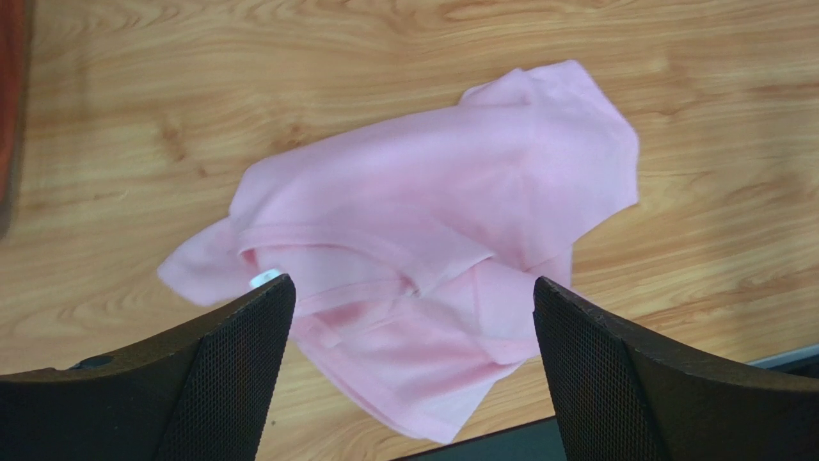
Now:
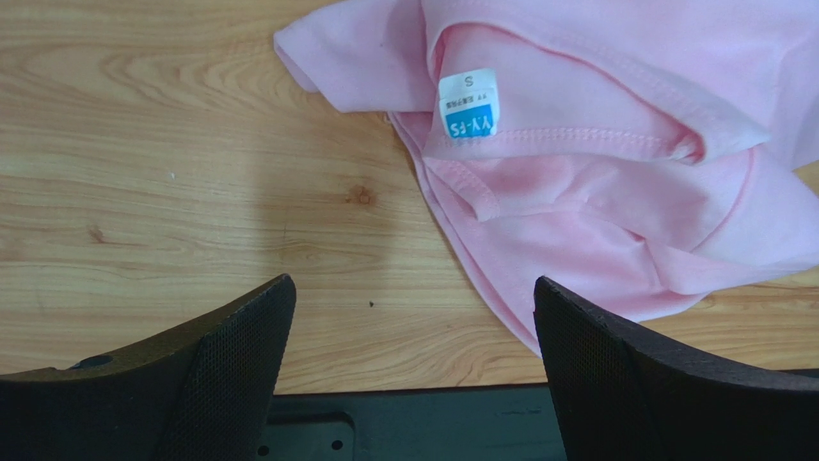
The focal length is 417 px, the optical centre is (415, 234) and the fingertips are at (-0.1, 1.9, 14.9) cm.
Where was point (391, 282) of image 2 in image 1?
[284, 402]
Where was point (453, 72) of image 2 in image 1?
[259, 273]
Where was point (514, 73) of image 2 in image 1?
[294, 265]
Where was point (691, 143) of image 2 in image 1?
[413, 284]
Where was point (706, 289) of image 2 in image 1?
[517, 358]
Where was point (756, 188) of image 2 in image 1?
[487, 292]
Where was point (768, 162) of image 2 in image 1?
[497, 268]
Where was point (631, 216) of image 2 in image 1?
[439, 317]
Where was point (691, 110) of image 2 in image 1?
[408, 262]
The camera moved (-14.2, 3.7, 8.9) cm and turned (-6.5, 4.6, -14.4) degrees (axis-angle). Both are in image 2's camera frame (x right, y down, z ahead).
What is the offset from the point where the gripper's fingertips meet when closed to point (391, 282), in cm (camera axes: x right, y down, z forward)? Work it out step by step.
In image 1: (284, 402)
Lens distortion: small
Corrected for the turn = (284, 402) rotated by (6.5, -4.6, 14.4) degrees = (219, 313)
Shift in x = 219 - 391 = -172 px
Pixels from centre = 219 - 415 = -196 px
Depth = (focal length * move right - pixels from centre * move ahead) / shift = (417 * (-14.2) - (-196) * 8.9) / (-172) = (-5921.4 - (-1744.4)) / (-172) = -4177 / (-172) = 24.3 cm
Right of the camera = (x - centre x) * depth / focal length = (391 - 415) * 24.3 / 417 = -1.4 cm
Down from the camera = (y - centre y) * depth / focal length = (282 - 234) * 24.3 / 417 = 2.8 cm
Offset = (right, down, depth) - fingertips = (-1.4, 2.8, 24.3) - (-0.1, 1.9, 14.9) = (-1.3, 0.9, 9.4) cm
Between the fingers? no
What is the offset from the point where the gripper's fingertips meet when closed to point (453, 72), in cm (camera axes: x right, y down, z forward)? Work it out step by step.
In image 1: (259, 273)
Lens distortion: small
Corrected for the turn = (259, 273) rotated by (6.5, -4.6, 14.4) degrees = (221, 181)
Shift in x = 221 - 453 = -232 px
Pixels from centre = 221 - 415 = -194 px
Depth = (focal length * move right - pixels from centre * move ahead) / shift = (417 * (-14.2) - (-194) * 8.9) / (-232) = (-5921.4 - (-1726.6)) / (-232) = -4194.8 / (-232) = 18.1 cm
Right of the camera = (x - centre x) * depth / focal length = (453 - 415) * 18.1 / 417 = 1.6 cm
Down from the camera = (y - centre y) * depth / focal length = (72 - 234) * 18.1 / 417 = -7.0 cm
Offset = (right, down, depth) - fingertips = (1.6, -7.0, 18.1) - (-0.1, 1.9, 14.9) = (1.7, -8.9, 3.2) cm
Between the fingers? no
